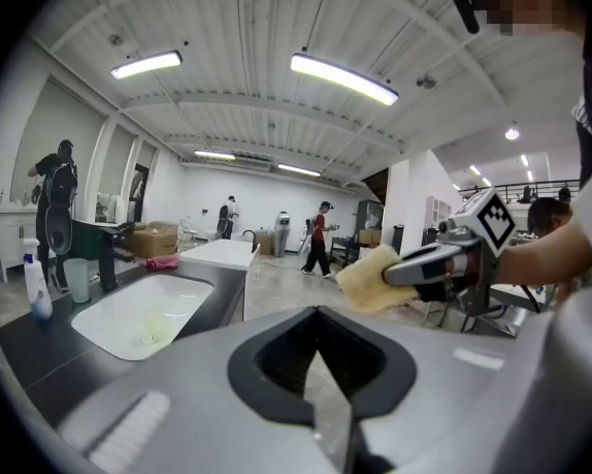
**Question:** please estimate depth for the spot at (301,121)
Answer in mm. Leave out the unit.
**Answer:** 2514

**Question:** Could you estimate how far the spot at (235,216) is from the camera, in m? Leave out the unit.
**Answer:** 5.005

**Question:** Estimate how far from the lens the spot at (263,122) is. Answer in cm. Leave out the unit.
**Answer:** 269.5

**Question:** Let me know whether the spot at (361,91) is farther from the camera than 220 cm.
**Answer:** Nope

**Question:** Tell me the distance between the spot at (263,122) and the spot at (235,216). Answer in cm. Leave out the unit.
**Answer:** 310.5

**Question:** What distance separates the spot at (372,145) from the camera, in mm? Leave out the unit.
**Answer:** 2710

